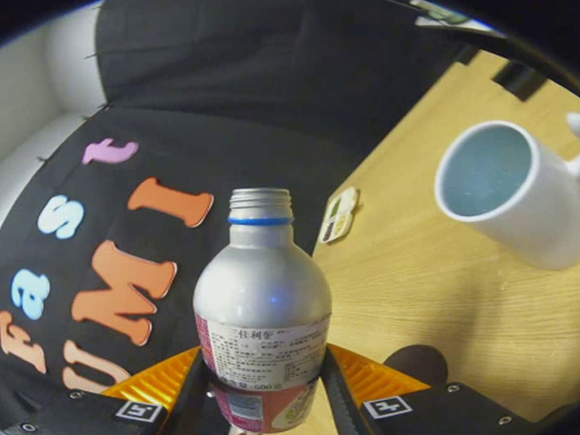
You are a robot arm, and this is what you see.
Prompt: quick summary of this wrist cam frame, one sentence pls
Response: A gripper is around a silvery bottle with no cap, with a white mug on a wood-look table and a black cloth with colourful letters behind.

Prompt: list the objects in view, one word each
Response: bottle, mug, table, letters, cloth, gripper

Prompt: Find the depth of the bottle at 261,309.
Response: 9.3 centimetres

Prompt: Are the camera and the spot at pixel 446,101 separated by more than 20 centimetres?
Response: Yes

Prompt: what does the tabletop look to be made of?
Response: It looks like wood or a wood-grain laminate.

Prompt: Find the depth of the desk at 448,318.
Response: 19.7 centimetres

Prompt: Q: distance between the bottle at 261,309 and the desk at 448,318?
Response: 19.5 centimetres

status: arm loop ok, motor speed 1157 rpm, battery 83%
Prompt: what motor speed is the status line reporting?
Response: The motor speed is 1157 rpm.

